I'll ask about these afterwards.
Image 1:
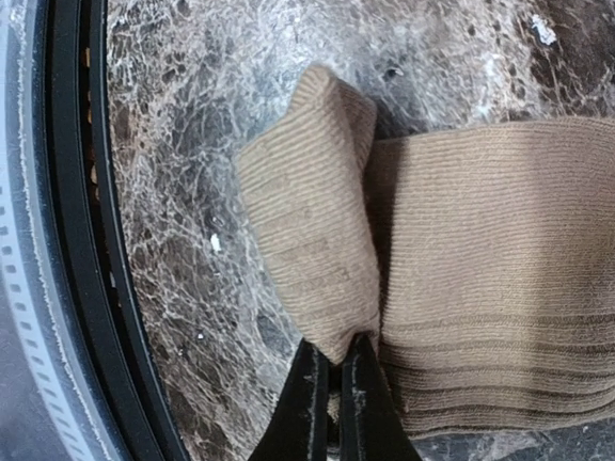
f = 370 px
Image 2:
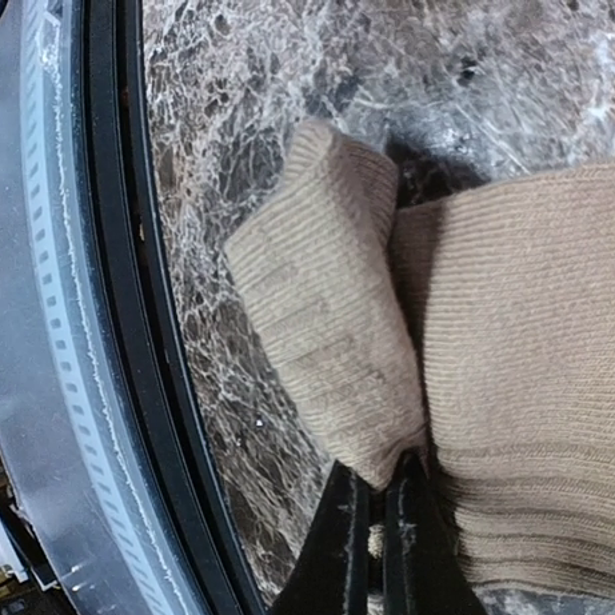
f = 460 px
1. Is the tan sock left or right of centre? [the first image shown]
right
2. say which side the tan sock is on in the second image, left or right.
right
